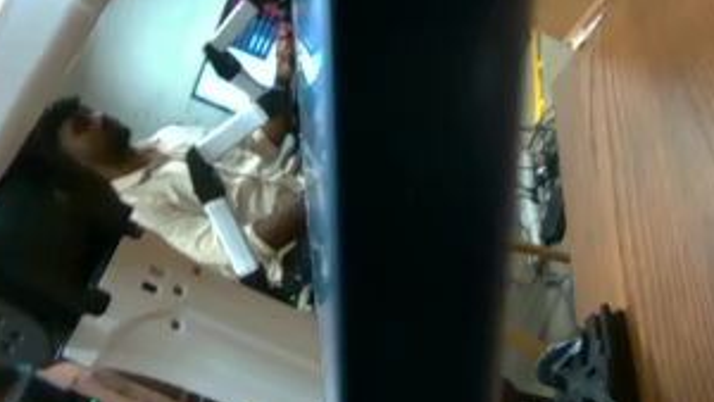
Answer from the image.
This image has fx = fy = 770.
Prompt: i need the depth for the spot at pixel (3, 13)
I need it in centimeters.
Response: 25.0 cm, roughly.

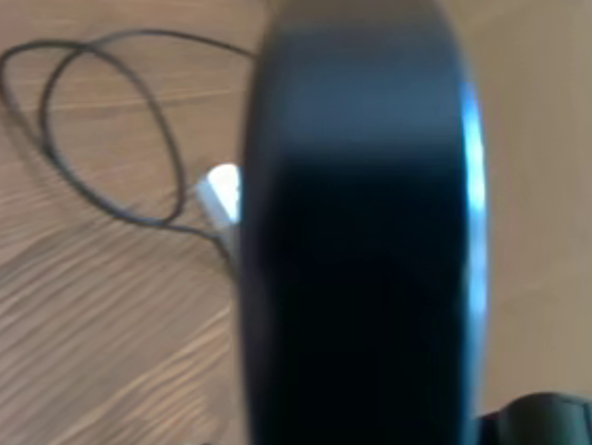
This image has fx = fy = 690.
Prompt: i need the depth for the spot at pixel (95, 161)
I need it in centimeters.
Response: 58.0 cm, roughly.

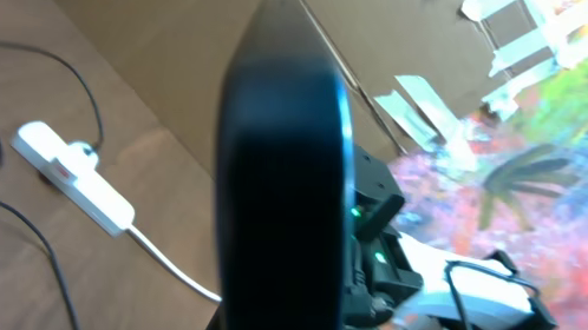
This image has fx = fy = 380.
Prompt: i need the depth for the spot at pixel (585, 22)
I need it in centimeters.
Response: 85.0 cm, roughly.

